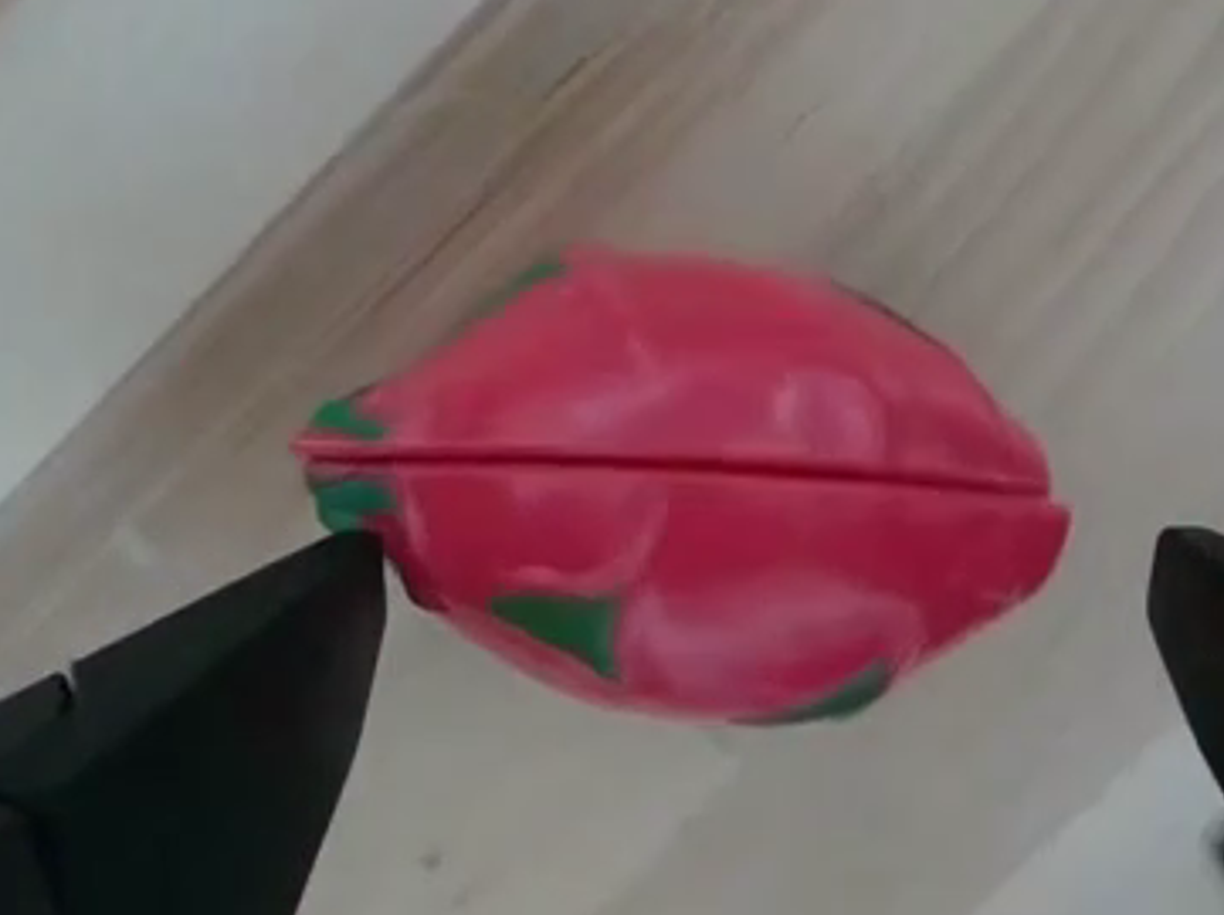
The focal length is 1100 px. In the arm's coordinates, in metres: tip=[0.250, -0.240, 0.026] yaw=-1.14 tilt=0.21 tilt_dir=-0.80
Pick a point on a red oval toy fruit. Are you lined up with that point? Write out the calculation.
Red oval toy fruit: at (625, 523)
Spot straight below the gripper: (707, 479)
Gap right in the picture ~ -0.017 m
Gap up in the picture ~ 0.012 m, after correcting for the viewing angle (in raw pixels, the point is below the landing spot)
Picture right, in the arm's axes = (cos(yaw), sin(yaw)) = (cos(-1.14), sin(-1.14)) = (0.418, -0.909)
Picture up, in the arm's axes = (-sin(yaw), cos(yaw)) = (0.909, 0.418)
Move = gap right * picture right + gap up * picture up = -0.017 * (0.418, -0.909) + 0.012 * (0.909, 0.418) = (0.004, 0.020) m
Goal = tip + move = (0.250, -0.240) + (0.004, 0.020) = (0.254, -0.220) m
Distance to move = sqrt(0.004**2 + 0.020**2) = 0.02040 m
Lined up (within 0.02 m)? 0.02040 >= 0.02, so no
